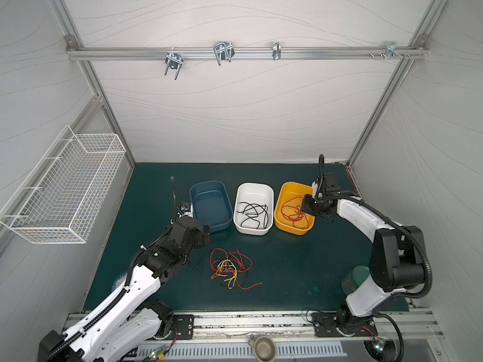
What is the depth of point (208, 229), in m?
0.72
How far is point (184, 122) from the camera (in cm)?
107.3
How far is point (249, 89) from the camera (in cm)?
93.4
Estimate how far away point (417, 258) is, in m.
0.48
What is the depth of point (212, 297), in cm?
81.8
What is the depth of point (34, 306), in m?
0.64
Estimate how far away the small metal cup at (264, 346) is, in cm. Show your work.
Opposite edges: (254, 352), (273, 340)
Physical size ≈ 7.0 cm
Size in the image = √((273 − 254)² + (352 − 340)²) = 22 px
Focal length ≈ 230 px
Distance from the camera = focal length × physical size ÷ size in the image = 230 × 7.0 ÷ 22 = 73.2 cm
